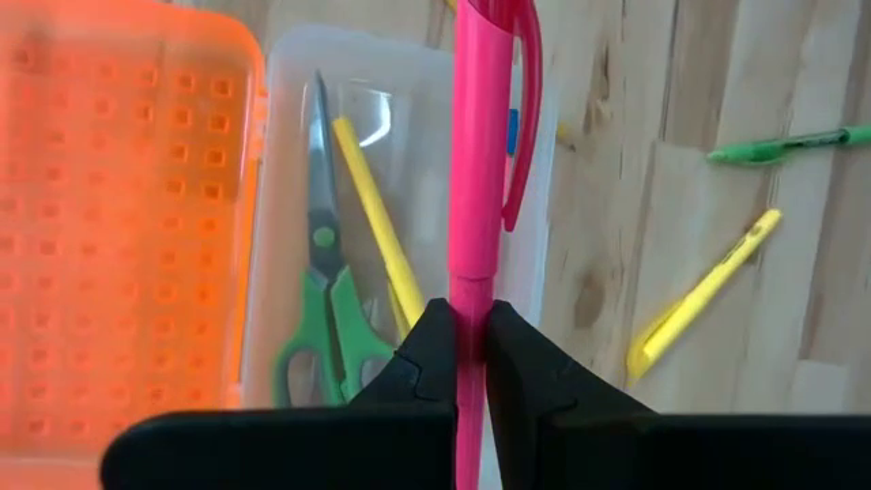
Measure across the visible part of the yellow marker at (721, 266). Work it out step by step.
True span: about 13.7 cm
Endpoints: (627, 369), (775, 209)
Span in pixels = sqrt((775 - 627)^2 + (369 - 209)^2) = 218 px
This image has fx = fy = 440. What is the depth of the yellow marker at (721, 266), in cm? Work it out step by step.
Depth = focal length * true span / span in pixels = 440 * 13.7 / 218 = 27.7 cm
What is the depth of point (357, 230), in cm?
22.5
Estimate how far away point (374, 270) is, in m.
0.227
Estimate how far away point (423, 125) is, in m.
0.231
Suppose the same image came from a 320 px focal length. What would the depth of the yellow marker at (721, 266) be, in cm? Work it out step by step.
Depth = focal length * true span / span in pixels = 320 * 13.7 / 218 = 20.1 cm
